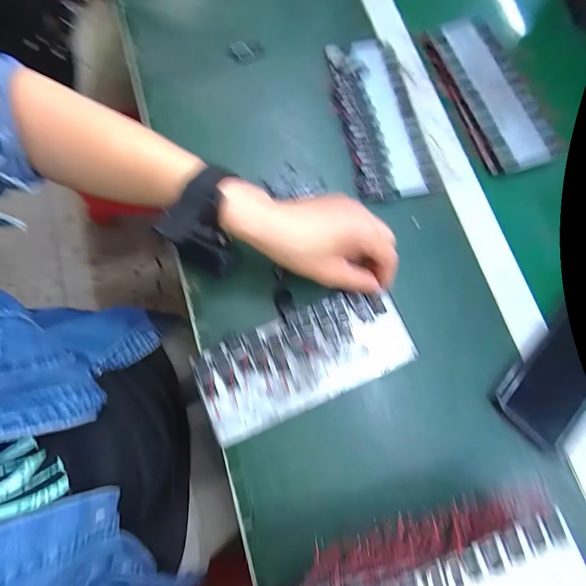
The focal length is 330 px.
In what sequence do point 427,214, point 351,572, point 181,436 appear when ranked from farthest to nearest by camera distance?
point 181,436 > point 427,214 > point 351,572

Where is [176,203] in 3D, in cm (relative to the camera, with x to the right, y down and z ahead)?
(-9.4, -7.2, 26.4)

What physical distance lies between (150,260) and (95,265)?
183 mm

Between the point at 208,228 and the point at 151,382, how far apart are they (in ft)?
0.732

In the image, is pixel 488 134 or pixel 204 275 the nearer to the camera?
pixel 204 275

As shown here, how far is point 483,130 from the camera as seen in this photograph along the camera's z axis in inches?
14.82

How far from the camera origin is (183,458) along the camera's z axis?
392 millimetres

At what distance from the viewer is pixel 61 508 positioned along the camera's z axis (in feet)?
0.666

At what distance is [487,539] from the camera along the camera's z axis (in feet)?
0.773

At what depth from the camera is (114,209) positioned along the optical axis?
0.978 m

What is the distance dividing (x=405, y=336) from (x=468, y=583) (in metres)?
0.185

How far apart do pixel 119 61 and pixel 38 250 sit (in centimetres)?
64.4

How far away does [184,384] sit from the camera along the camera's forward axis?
45.1cm

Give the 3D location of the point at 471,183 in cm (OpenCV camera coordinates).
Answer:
(20.8, -12.8, 38.2)

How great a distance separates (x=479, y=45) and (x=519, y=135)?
123mm

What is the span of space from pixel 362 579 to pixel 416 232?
30.9 cm

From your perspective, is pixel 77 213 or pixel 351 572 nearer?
pixel 351 572

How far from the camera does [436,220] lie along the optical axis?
1.165 ft

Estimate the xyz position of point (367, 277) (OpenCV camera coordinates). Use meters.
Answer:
(0.067, -0.014, 0.298)

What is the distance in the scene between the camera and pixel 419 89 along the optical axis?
39.8 centimetres

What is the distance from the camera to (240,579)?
2.782 feet

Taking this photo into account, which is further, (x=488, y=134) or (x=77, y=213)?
(x=77, y=213)

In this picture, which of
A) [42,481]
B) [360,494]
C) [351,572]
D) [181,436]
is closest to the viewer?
[42,481]
